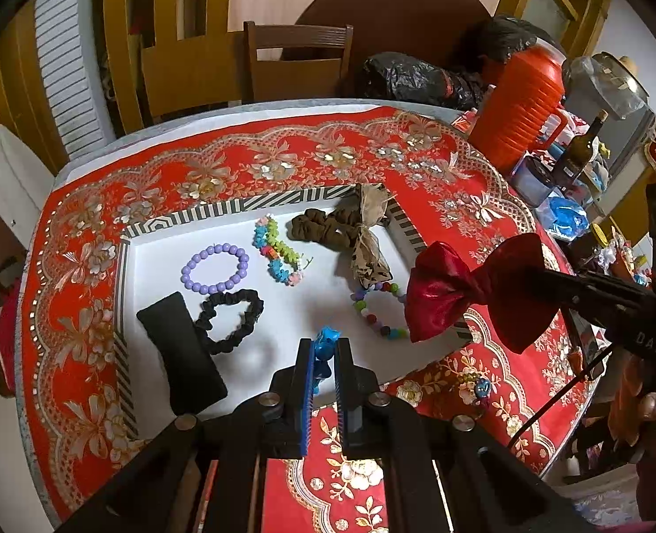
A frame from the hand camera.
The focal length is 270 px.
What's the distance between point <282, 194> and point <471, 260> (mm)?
About 269 mm.
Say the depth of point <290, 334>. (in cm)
The camera is 25 cm from point <290, 334>.
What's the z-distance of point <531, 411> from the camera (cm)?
It's about 23 cm away.
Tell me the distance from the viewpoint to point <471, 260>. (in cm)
Point <471, 260> sits about 35 cm away.
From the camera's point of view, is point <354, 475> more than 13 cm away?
Yes.
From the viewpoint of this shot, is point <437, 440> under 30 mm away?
No.
